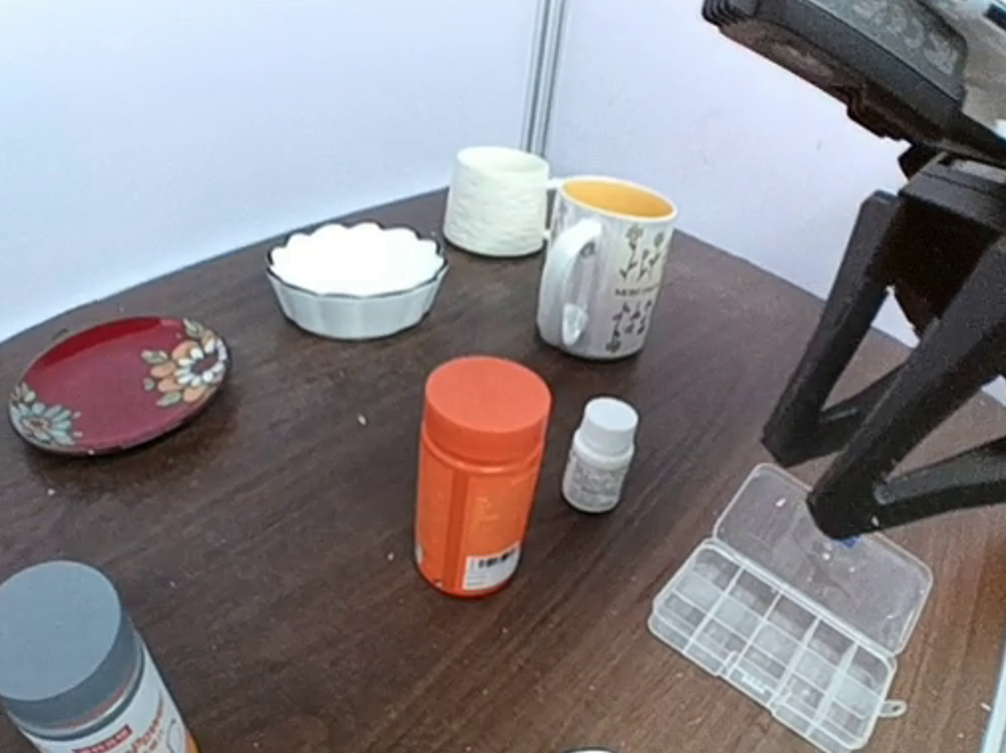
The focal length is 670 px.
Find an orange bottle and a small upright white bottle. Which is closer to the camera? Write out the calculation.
Orange bottle: pixel (480, 475), depth ≈ 26.9 cm
Small upright white bottle: pixel (601, 455), depth ≈ 34.9 cm
Comparison: 26.9 < 34.9
Closer: orange bottle
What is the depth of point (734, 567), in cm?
33.6
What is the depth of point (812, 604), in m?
0.312
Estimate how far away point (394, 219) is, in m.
0.682
